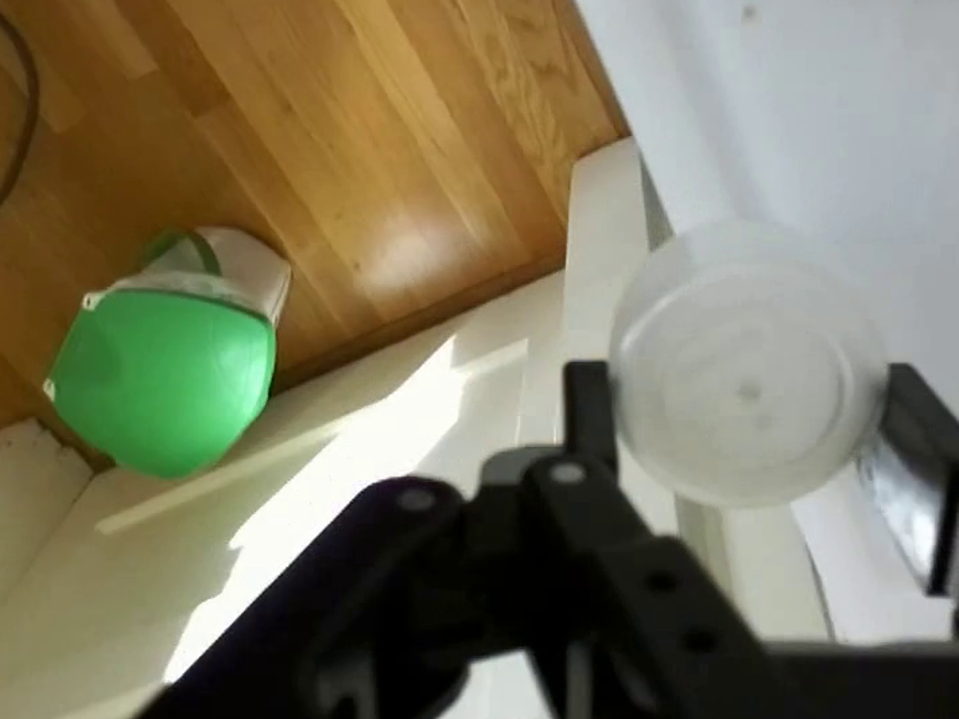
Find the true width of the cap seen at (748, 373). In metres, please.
0.043
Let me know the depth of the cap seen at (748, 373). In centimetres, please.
15.6
